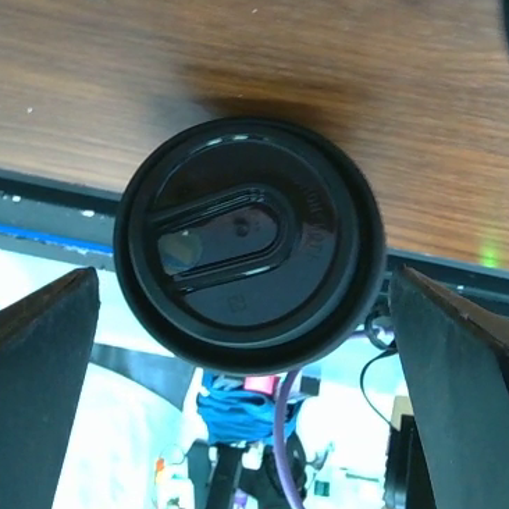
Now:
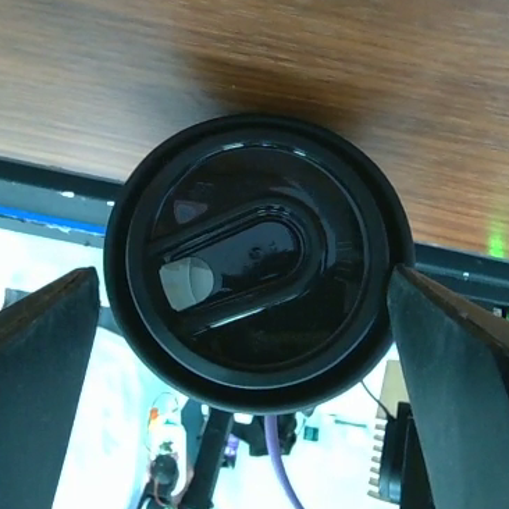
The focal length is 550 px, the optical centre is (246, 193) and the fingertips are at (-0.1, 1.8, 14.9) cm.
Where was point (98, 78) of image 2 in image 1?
[125, 92]
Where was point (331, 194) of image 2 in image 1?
[310, 181]
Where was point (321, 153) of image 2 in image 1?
[304, 147]
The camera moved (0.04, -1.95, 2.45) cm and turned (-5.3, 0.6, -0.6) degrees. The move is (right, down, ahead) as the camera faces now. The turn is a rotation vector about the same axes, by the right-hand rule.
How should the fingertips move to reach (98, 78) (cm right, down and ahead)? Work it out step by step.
Match in image 1: (125, 92)
Lens distortion: small
With the camera's turn undone = (125, 92) rotated by (5.3, -0.6, 0.6) degrees = (118, 37)
Parallax in y = 37 − 78 = -41 px
Pixels from centre = 37 − 193 = -156 px
Depth = (focal length × move down − pixels from centre × move ahead) ÷ parallax = (550 × (-1.95) − (-156) × 2.45) ÷ (-41) = (-1072.5 − (-382.2)) ÷ (-41) = -690.3 ÷ (-41) = 16.8 cm
Right of the camera = (x − centre x) × depth ÷ focal length = (98 − 246) × 16.8 ÷ 550 = -4.5 cm
Down from the camera = (y − centre y) × depth ÷ focal length = (78 − 193) × 16.8 ÷ 550 = -3.5 cm
From the fingertips = (right, down, depth) − fingertips = (-4.5, -3.5, 16.8) − (-0.1, 1.8, 14.9) = (-4.4, -5.3, 1.9) cm
Between the fingers? no
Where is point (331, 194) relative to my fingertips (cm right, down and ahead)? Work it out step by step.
Match in image 1: (310, 181)
Lens distortion: small
With the camera's turn undone = (310, 181) rotated by (5.3, -0.6, 0.6) degrees = (305, 131)
Parallax in y = 131 − 194 = -63 px
Pixels from centre = 131 − 193 = -62 px
Depth = (focal length × move down − pixels from centre × move ahead) ÷ parallax = (550 × (-1.95) − (-62) × 2.45) ÷ (-63) = (-1072.5 − (-151.9)) ÷ (-63) = -920.6 ÷ (-63) = 14.6 cm
Right of the camera = (x − centre x) × depth ÷ focal length = (331 − 246) × 14.6 ÷ 550 = 2.3 cm
Down from the camera = (y − centre y) × depth ÷ focal length = (194 − 193) × 14.6 ÷ 550 = 0.0 cm
From the fingertips = (right, down, depth) − fingertips = (2.3, 0.0, 14.6) − (-0.1, 1.8, 14.9) = (2.4, -1.8, -0.3) cm
Between the fingers? maybe
